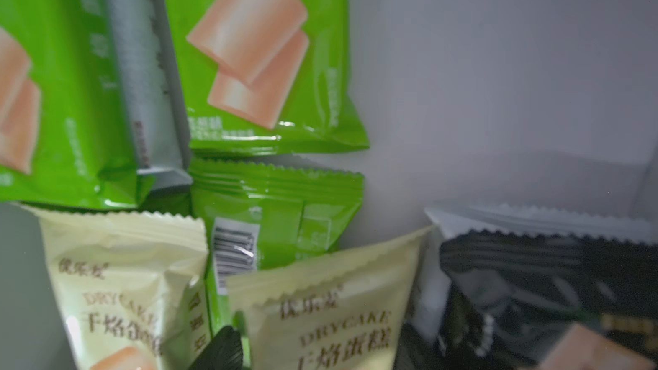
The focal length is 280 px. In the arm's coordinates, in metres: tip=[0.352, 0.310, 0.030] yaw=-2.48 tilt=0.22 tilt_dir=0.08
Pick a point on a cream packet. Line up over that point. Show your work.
Cream packet: pixel (325, 330)
Spot straight below the gripper: (320, 325)
Gap right in the image ≈ 0.004 m
Gap up in the image ≈ 0.018 m
Image right, in the arm's axes = (cos(yaw), sin(yaw)) = (cos(-2.48), sin(-2.48)) = (-0.789, -0.614)
Image up, in the arm's axes = (-sin(yaw), cos(yaw)) = (0.614, -0.789)
Move = gap right × image right + gap up × image up = 0.004 × (-0.789, -0.614) + 0.018 × (0.614, -0.789) = (0.008, -0.017) m
Goal = tip + move = (0.352, 0.310) + (0.008, -0.017) = (0.360, 0.293) m
Length of the move = √(0.008² + (-0.017)²) = 0.019 m
Already lined up (within 0.02 m)? 0.019 < 0.02, so yes
